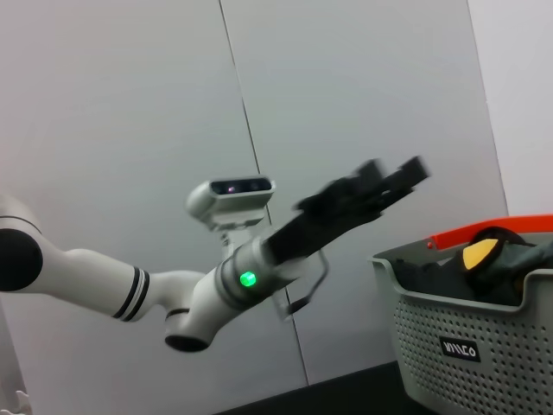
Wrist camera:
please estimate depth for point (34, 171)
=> Approx. 77.1 cm.
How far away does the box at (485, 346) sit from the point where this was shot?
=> Approx. 53.4 cm.
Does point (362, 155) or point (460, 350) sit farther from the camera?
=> Point (362, 155).
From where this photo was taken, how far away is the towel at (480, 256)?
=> Approx. 60.7 cm.
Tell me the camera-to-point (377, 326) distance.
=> Approx. 87.9 cm.
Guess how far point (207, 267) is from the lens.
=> Approx. 82.2 cm.
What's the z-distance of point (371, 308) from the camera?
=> Approx. 87.7 cm.
